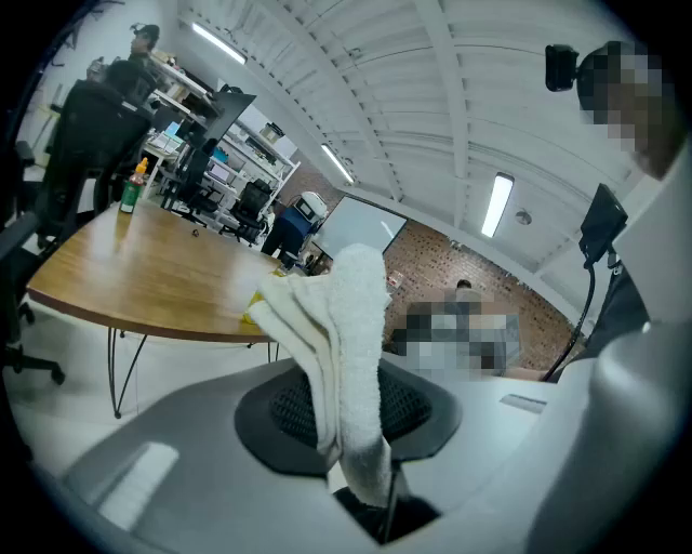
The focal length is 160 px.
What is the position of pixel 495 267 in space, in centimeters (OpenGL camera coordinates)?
(262.2, 11.4, -227.0)

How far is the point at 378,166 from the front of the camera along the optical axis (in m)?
2.933

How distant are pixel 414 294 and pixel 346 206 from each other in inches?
76.75

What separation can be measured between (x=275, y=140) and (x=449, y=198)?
11.543 ft

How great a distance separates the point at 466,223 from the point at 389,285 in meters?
1.984

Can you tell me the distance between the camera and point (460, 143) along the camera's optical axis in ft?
4.216

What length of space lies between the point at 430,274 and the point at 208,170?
4.381 meters

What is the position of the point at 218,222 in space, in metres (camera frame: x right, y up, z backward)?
(-2.405, 0.987, -2.567)

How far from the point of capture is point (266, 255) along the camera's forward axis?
2.845ft

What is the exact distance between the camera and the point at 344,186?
15.329ft

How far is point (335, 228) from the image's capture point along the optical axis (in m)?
2.226

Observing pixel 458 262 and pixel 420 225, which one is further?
pixel 420 225

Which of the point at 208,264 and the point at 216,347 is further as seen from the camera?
the point at 216,347

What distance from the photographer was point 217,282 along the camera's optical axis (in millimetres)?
409

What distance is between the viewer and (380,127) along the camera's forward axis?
2.058m

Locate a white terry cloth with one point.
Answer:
(346,346)

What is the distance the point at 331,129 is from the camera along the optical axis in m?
2.795

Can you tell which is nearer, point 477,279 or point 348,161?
point 477,279
